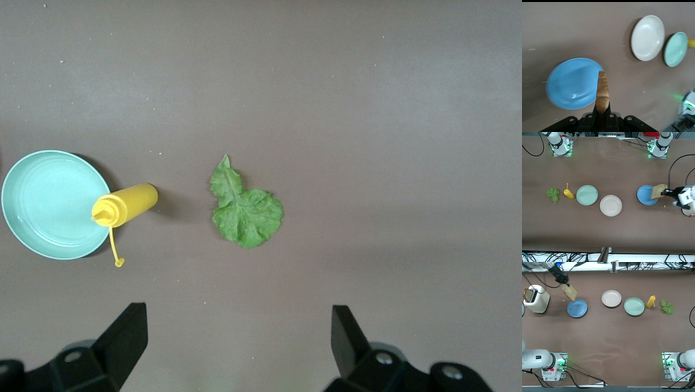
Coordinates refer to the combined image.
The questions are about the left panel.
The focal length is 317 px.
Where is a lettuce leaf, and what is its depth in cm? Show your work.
Position in the image: (243, 212)
Opposite edges: (209, 182), (270, 235)
Size in pixels = √((270 - 209)² + (235 - 182)²) = 81 px
True size ≈ 14.6 cm
Depth = focal length × true size / size in pixels = 317 × 14.6 / 81 = 57.1 cm
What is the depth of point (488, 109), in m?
0.539
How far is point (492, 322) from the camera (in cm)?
61.0
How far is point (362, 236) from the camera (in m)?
0.583
